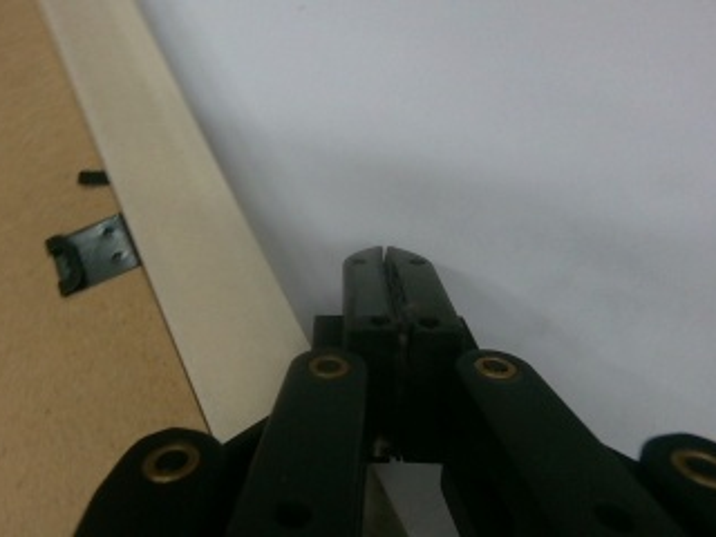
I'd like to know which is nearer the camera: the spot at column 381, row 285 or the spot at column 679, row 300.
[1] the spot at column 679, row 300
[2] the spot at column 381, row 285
2
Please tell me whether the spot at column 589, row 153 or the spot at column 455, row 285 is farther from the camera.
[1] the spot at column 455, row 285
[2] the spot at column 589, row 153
2
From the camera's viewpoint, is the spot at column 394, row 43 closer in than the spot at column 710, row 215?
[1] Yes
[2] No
2
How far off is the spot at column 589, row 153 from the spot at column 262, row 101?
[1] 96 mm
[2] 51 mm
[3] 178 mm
1
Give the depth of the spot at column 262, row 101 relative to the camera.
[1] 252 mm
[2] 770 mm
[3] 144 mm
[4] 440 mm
3
